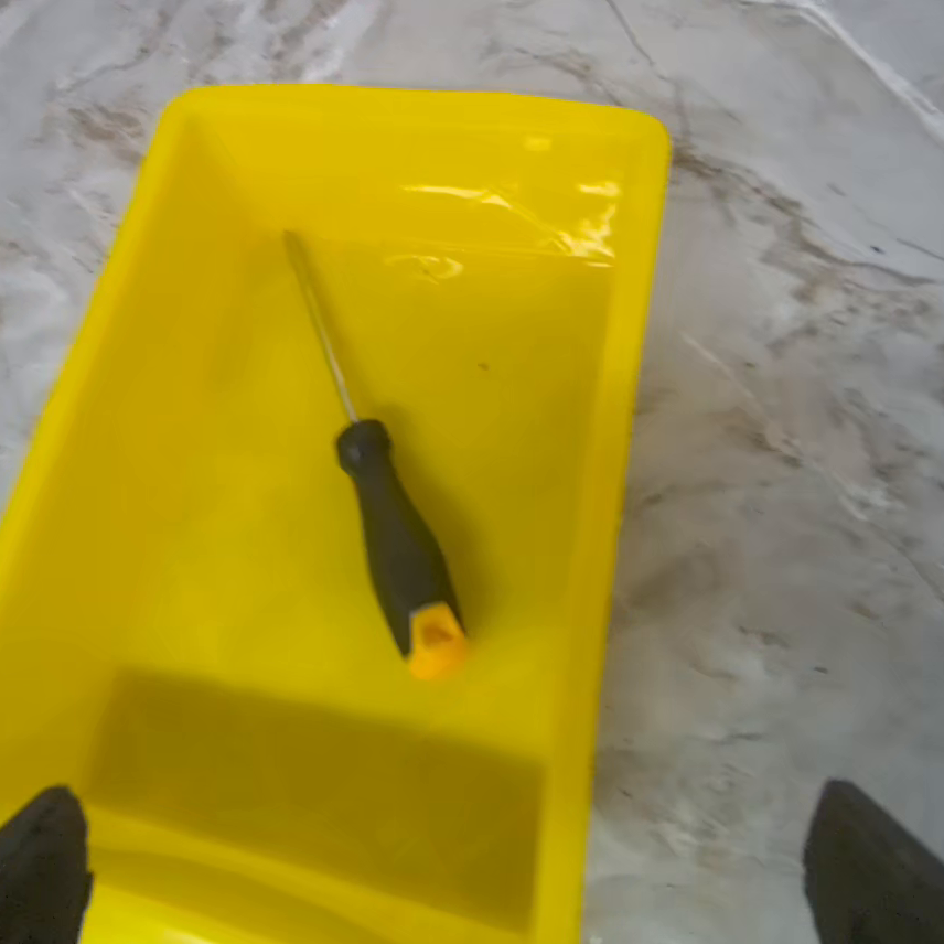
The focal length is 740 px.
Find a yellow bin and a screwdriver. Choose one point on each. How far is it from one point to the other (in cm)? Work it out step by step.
Yellow bin: at (335, 816), depth: about 24.1 cm
Screwdriver: at (409, 568), depth: about 25.3 cm
Difference in the image plane: about 7.6 cm
Depth difference = 25.3 - 24.1 = 1.2 cm
Distance = sqrt(difference in the image plane^2 + depth difference^2) = sqrt(7.6^2 + 1.2^2) = 7.7 cm
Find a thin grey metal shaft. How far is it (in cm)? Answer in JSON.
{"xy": [299, 256], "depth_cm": 31.7}
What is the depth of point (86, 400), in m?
0.234
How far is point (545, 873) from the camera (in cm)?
16.6
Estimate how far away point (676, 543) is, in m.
0.258
